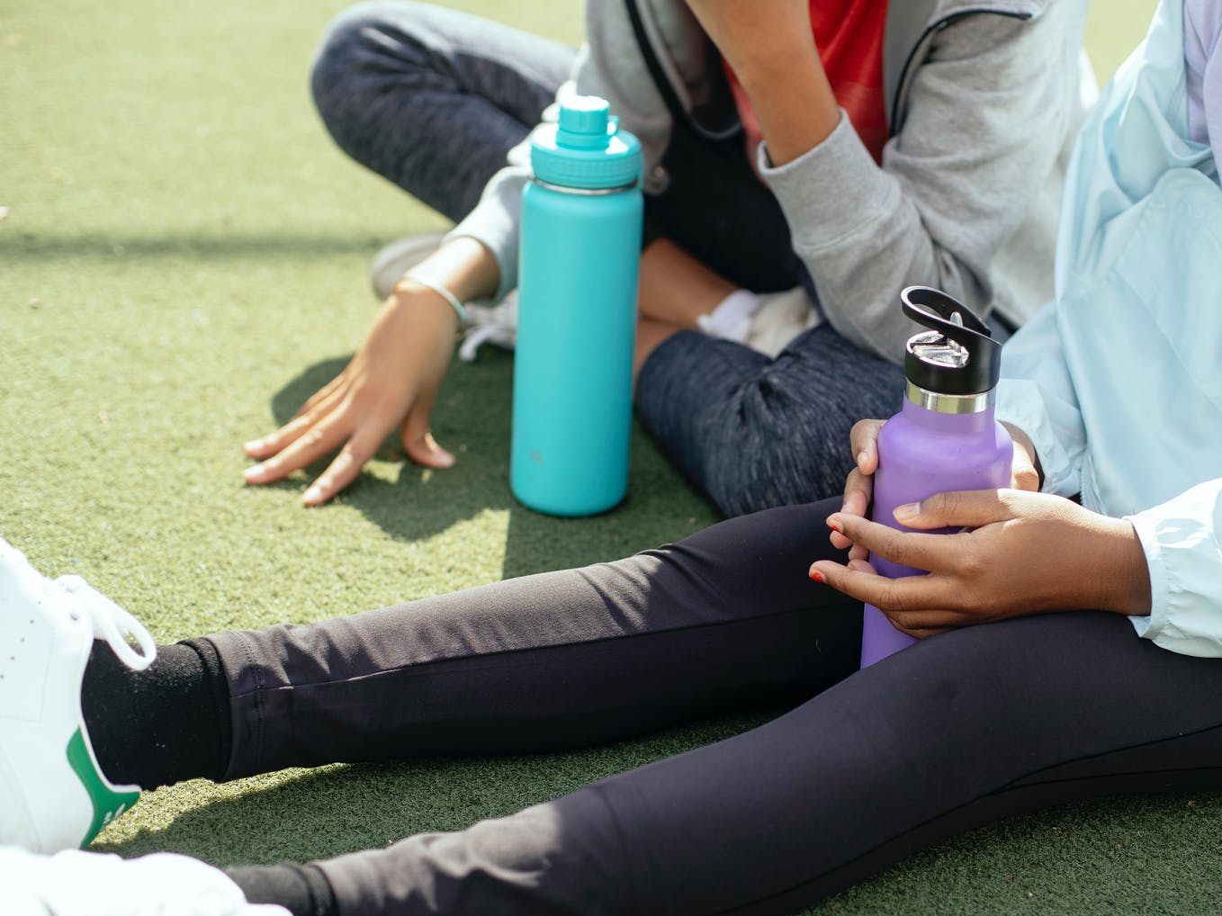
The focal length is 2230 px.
Query: If I drew a straight line from the teal water bottle at <576, 315> to the spot at pixel <937, 28>, how long would it be? No need to be exact. Use a full sentence.
Result: The distance of the teal water bottle at <576, 315> from the spot at pixel <937, 28> is about 0.3m.
Query: If I drew a straight line from the black sock at <157, 714> to the purple water bottle at <938, 432>, how long would it be? No need to be exact. Use a full sentence.
Result: The distance of the black sock at <157, 714> from the purple water bottle at <938, 432> is about 0.4m.
Query: If I drew a straight line from the spot at pixel <176, 408> to the spot at pixel <175, 729>, how long would it be? No need to be exact. Use a full sentence.
Result: The distance of the spot at pixel <176, 408> from the spot at pixel <175, 729> is about 0.5m.
Query: camera to the purple water bottle at <938, 432> distance pls
No need to be exact. Use a full sentence.
Result: From where the picture was taken, the purple water bottle at <938, 432> is about 1.2m away.
